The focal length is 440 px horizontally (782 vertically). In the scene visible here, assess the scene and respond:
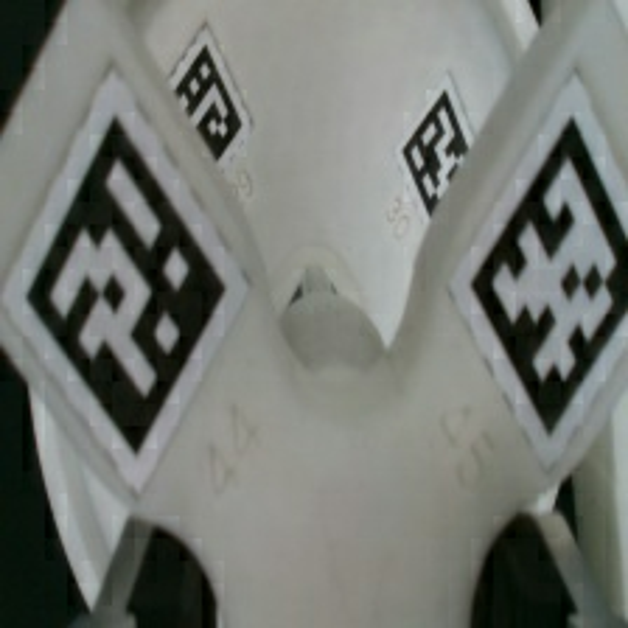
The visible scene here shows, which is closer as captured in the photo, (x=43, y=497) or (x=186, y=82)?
(x=186, y=82)

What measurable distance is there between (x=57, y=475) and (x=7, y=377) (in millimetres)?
35

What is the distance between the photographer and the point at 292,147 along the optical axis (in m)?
0.137

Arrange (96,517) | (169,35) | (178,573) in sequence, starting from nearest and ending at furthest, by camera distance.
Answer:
(178,573)
(169,35)
(96,517)

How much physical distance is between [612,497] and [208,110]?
0.538 ft

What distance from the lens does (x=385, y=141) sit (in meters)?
0.138

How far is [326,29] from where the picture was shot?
134 mm

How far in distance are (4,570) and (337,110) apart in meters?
0.174

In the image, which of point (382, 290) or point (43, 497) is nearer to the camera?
point (382, 290)

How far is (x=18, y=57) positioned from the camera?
15.9 cm

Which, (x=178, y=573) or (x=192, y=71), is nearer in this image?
(x=178, y=573)

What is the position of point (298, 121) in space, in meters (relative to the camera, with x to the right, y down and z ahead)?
(-0.006, -0.032, 0.136)

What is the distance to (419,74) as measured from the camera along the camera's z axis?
137 mm

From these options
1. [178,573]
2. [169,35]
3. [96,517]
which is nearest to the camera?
[178,573]

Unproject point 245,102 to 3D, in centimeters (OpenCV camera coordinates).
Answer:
(-2.2, -3.5, 13.4)

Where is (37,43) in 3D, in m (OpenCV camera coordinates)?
(-0.101, -0.054, 0.159)

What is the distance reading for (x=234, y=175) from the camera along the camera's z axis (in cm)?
13.7

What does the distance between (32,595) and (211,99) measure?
0.146 meters

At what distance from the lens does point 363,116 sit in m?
0.136

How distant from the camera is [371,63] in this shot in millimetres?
134

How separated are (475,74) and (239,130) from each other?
77 mm

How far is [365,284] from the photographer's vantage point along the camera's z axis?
145 mm

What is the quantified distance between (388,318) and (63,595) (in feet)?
0.500
